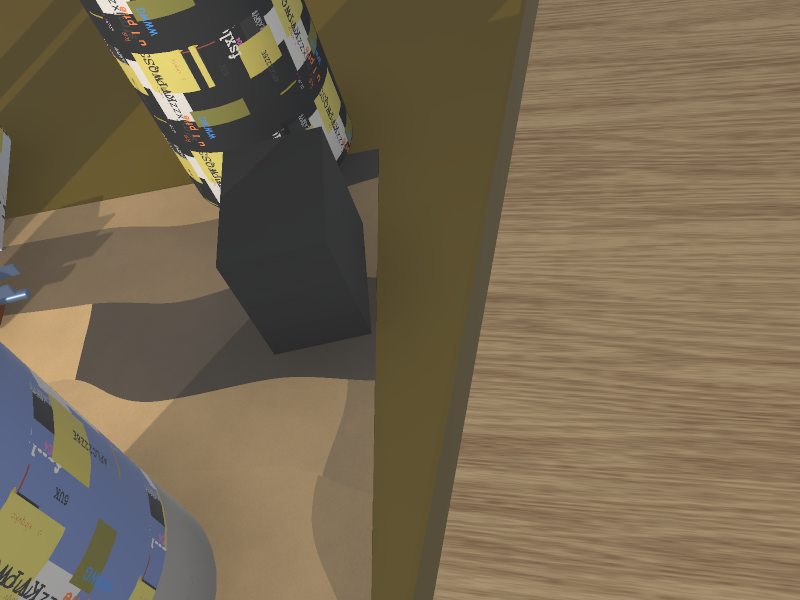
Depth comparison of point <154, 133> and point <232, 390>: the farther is point <154, 133>.
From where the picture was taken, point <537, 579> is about 40 inches away.
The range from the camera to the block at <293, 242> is 13 inches.
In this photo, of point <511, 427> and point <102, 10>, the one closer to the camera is point <102, 10>.
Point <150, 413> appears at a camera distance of 14 inches.
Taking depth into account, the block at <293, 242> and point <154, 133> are 8 inches apart.
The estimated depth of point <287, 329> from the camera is 14 inches.
